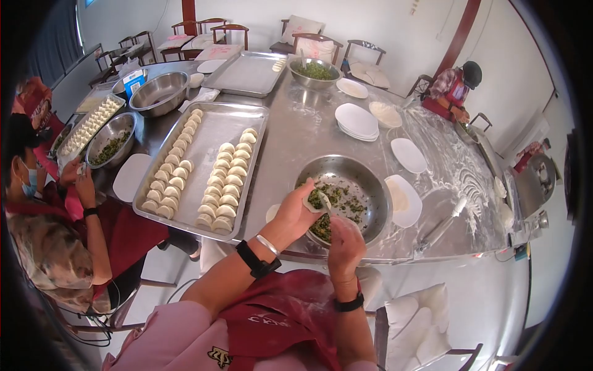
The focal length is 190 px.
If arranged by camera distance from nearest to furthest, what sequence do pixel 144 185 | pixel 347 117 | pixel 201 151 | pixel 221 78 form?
pixel 144 185 < pixel 201 151 < pixel 347 117 < pixel 221 78

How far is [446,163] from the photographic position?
78.7 cm

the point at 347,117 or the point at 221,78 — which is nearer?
the point at 347,117

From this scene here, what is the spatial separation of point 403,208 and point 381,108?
0.521m

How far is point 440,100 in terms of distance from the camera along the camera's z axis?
1101mm

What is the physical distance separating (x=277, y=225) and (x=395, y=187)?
1.552 ft

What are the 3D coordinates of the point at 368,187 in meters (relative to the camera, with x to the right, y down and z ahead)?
(0.234, 0.028, 0.545)

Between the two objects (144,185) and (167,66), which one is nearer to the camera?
(144,185)

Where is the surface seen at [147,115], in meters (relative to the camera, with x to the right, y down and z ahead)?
(-0.659, -0.287, 0.646)

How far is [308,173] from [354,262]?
0.961 feet

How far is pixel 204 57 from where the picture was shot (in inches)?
50.55

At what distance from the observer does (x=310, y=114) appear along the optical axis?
0.762 m

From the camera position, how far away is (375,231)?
0.447 m

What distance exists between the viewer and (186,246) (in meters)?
0.855

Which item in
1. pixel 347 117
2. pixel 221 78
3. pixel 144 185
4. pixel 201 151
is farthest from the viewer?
pixel 221 78

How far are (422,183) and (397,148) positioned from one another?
0.184 metres

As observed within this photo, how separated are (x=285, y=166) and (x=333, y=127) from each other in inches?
11.35

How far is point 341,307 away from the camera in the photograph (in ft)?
0.975

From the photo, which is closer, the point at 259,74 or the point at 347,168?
the point at 347,168

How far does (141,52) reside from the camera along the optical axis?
5.425 ft

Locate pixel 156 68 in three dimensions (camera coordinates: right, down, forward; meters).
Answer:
(-0.877, -0.710, 0.840)

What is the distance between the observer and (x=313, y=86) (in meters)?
0.880

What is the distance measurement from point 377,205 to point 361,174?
0.109m
